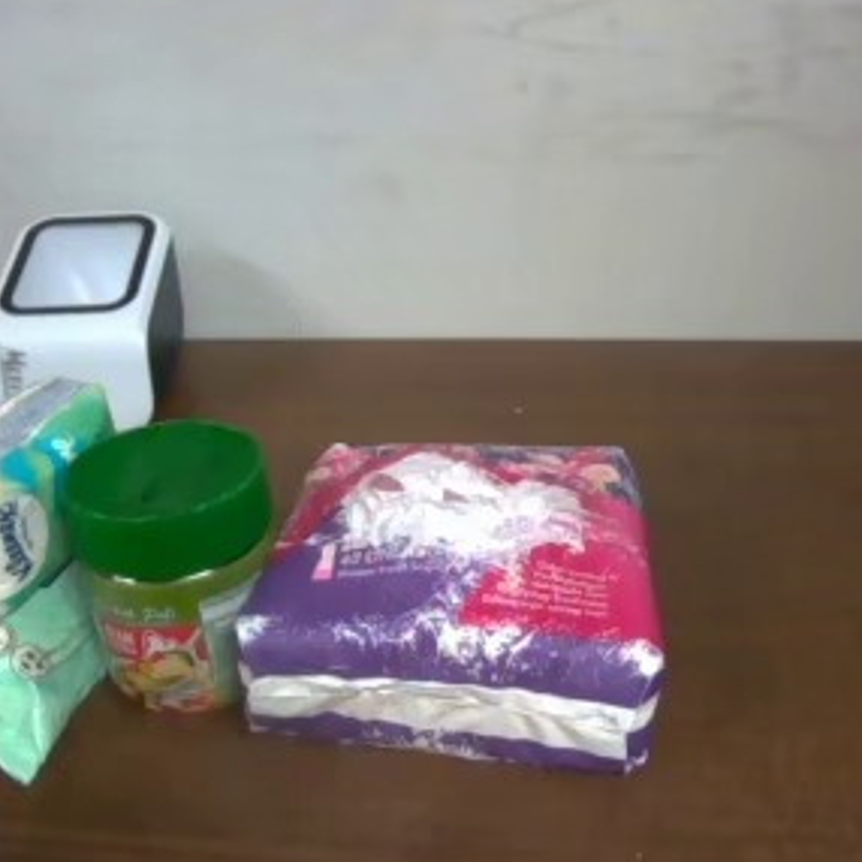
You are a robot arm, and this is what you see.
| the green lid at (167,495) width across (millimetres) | 62 |
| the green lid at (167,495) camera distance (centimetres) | 31 |
